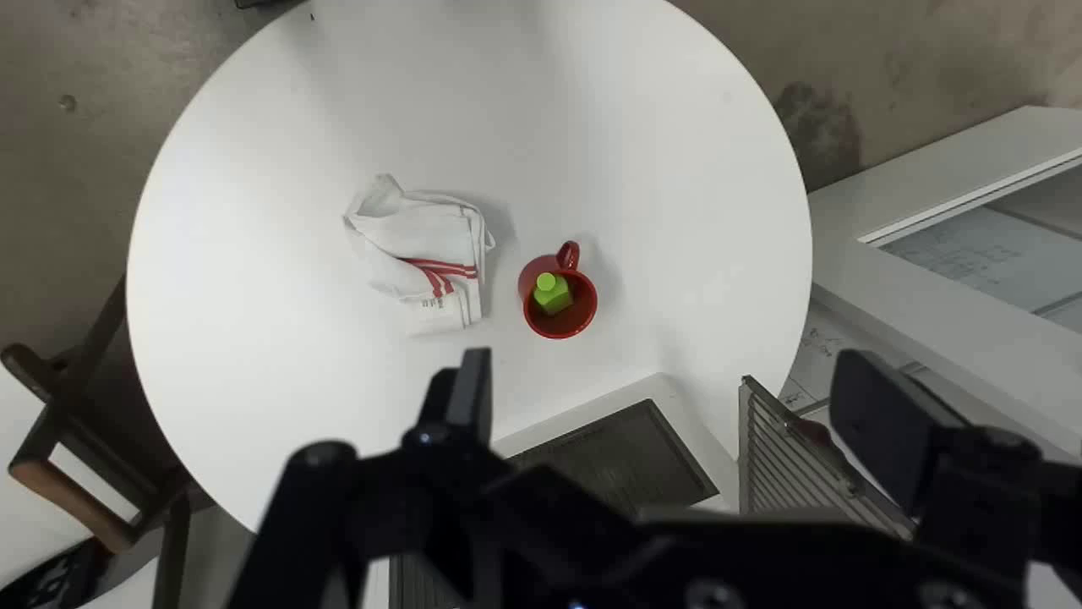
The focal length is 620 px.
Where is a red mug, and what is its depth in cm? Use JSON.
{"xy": [563, 325], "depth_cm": 82.6}
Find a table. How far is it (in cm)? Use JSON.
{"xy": [675, 170], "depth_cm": 76.5}
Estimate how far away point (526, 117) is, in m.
0.711
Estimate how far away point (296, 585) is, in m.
0.081
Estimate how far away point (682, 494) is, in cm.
75.1
